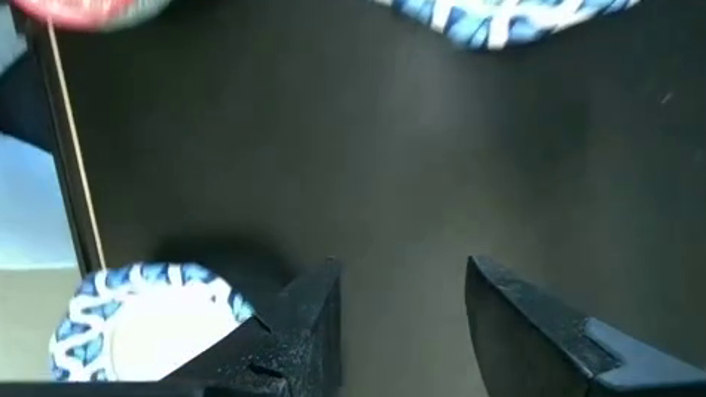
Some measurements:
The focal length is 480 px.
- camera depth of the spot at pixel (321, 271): 9.3 centimetres
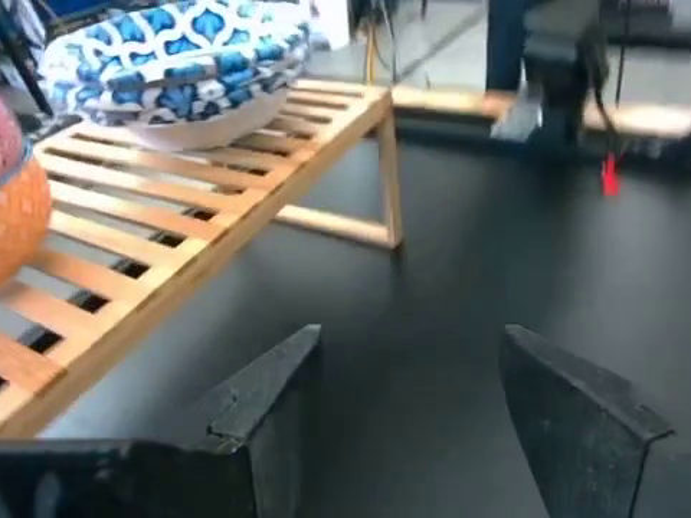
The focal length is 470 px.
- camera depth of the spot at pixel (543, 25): 53.3 centimetres
